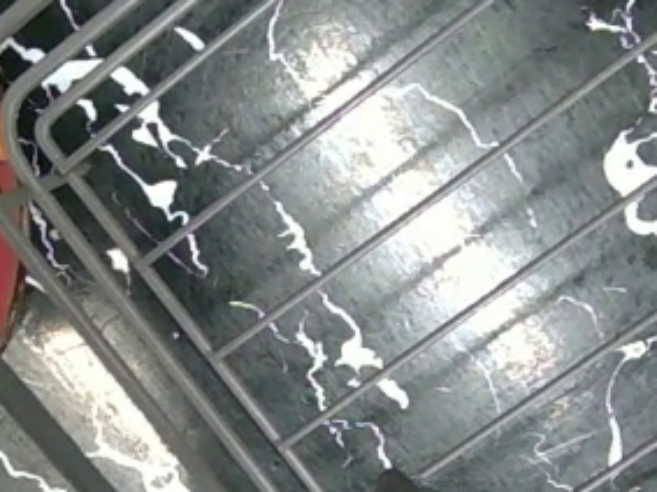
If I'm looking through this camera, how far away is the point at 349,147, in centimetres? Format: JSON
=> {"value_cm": 24.7}
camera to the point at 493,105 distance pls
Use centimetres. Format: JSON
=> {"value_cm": 25.2}
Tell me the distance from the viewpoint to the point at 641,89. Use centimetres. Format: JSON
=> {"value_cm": 25.8}
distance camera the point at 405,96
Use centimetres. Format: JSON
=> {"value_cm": 24.7}
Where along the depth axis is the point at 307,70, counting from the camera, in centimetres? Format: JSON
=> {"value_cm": 24.2}
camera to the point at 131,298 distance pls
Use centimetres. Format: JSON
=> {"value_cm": 24.3}
